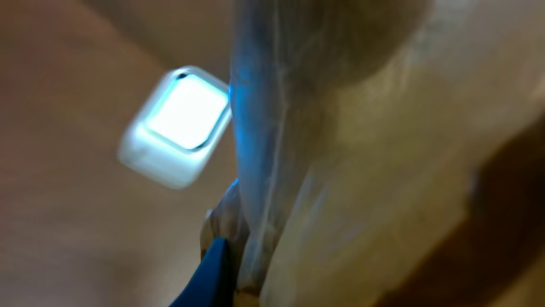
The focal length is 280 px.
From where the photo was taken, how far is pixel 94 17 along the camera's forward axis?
41.5cm

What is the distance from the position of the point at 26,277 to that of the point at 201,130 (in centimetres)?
22.2

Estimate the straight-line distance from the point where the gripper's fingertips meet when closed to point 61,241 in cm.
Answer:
29.6

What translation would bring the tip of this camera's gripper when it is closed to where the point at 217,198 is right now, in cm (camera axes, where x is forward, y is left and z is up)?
(28.7, 7.2, -2.8)

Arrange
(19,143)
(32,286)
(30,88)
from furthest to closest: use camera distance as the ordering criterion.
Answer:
(30,88)
(19,143)
(32,286)

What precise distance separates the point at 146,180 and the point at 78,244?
3.82 inches

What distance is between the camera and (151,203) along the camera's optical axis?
0.34 meters

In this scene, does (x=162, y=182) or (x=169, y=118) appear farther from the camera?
(x=162, y=182)

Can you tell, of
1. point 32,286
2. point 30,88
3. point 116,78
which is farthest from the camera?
point 116,78

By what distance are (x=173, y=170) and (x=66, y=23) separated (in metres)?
0.27

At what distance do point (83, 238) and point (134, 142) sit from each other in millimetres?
116

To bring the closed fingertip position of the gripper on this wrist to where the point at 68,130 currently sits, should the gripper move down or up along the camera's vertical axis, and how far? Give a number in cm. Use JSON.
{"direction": "up", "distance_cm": 6.1}

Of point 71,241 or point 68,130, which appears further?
point 68,130

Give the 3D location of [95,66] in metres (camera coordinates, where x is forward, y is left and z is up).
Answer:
(0.383, 0.244, 0.121)

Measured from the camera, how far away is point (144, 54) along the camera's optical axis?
426mm

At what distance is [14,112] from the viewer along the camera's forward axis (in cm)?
31.6

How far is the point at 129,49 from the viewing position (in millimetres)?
419

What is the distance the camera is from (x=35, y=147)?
0.31m

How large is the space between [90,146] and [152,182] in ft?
0.28

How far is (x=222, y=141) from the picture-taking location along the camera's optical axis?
42.4 centimetres

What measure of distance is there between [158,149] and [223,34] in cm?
18.6

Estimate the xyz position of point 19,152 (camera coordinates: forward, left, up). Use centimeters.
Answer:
(30.2, 27.8, 0.0)

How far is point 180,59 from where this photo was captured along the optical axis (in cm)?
44.8

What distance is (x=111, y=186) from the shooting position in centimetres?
32.9

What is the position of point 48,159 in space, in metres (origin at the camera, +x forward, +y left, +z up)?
(0.311, 0.253, -0.008)

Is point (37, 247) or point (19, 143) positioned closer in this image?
point (37, 247)
